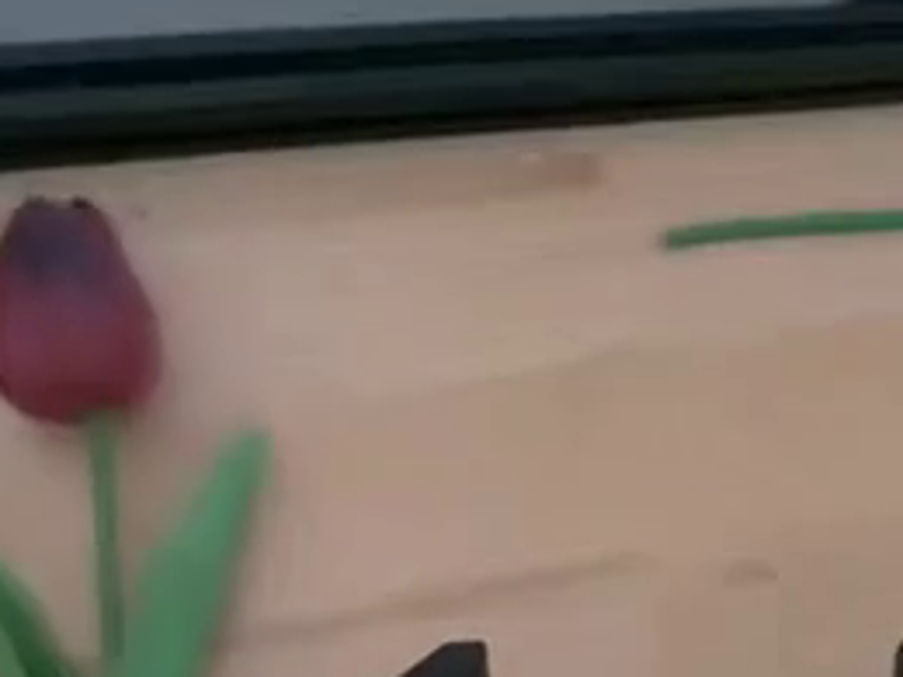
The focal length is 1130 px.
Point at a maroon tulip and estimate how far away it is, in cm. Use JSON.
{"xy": [67, 314], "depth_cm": 22.7}
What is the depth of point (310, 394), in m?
0.260
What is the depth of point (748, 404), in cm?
28.5
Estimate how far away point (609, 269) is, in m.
0.286
